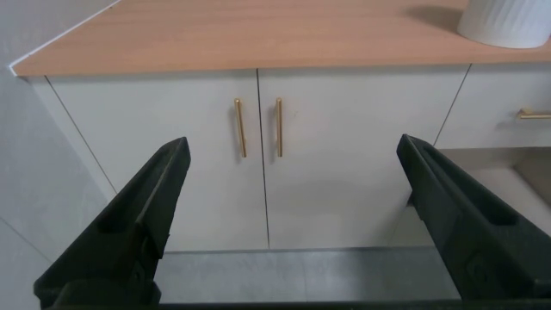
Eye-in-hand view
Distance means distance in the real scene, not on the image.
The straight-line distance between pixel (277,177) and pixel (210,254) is 52.3 cm.
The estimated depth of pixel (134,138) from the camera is 60.1 cm.
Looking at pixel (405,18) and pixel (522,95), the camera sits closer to pixel (522,95).
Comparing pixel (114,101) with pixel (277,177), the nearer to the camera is pixel (114,101).
